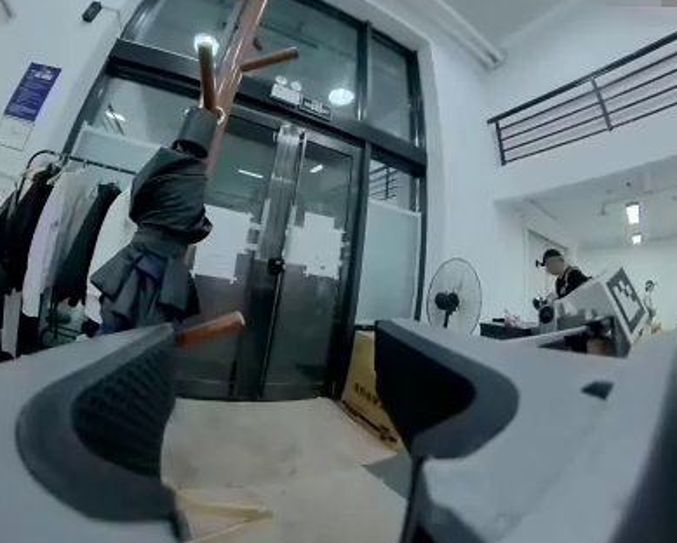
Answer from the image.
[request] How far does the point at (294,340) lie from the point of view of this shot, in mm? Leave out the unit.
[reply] 2186
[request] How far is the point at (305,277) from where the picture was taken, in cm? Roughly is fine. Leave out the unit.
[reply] 220
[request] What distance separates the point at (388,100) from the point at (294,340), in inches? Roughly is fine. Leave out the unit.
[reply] 114
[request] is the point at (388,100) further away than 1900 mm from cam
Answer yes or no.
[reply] yes
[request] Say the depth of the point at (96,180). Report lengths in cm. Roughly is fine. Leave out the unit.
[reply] 104
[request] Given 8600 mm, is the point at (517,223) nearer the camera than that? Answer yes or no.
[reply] yes
